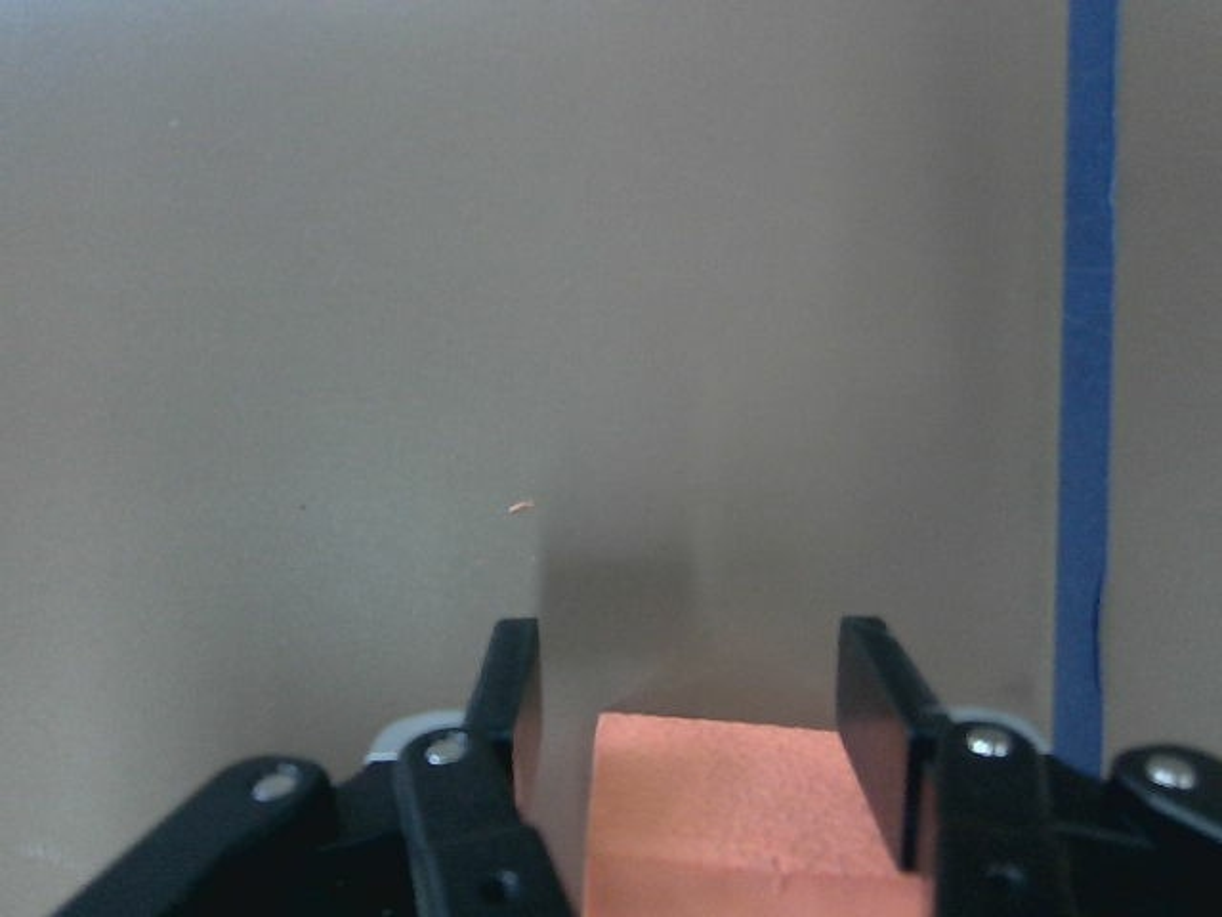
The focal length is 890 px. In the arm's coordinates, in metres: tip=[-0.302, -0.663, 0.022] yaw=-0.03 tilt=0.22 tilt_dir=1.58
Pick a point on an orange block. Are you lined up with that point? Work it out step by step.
Orange block: pixel (736, 814)
Going straight down, the gripper lands at: (687, 647)
Offset right in the image ≈ 0.005 m
Offset up in the image ≈ -0.015 m
Image right, in the arm's axes = (cos(yaw), sin(yaw)) = (cos(-0.03), sin(-0.03)) = (1.000, -0.030)
Image up, in the arm's axes = (-sin(yaw), cos(yaw)) = (0.030, 1.000)
Move = offset right × image right + offset up × image up = 0.005 × (1.000, -0.030) + (-0.015) × (0.030, 1.000) = (0.005, -0.015) m
New position = tip + move = (-0.302, -0.663) + (0.005, -0.015) = (-0.297, -0.678) m
Length of the move = √(0.005² + (-0.015)²) = 0.016 m
Lined up (within 0.02 m)? 0.016 < 0.02, so yes
